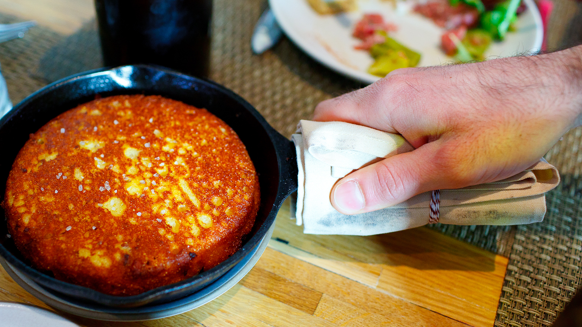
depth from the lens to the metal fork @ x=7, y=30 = 44.4 cm
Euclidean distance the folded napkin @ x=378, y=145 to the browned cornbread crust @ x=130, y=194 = 12.8 cm
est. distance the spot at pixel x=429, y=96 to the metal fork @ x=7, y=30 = 31.8 cm
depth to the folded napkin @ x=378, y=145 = 29.8 cm
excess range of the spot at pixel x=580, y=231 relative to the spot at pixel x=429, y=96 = 5.2 cm
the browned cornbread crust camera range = 29.6 cm
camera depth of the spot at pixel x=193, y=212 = 29.4 cm
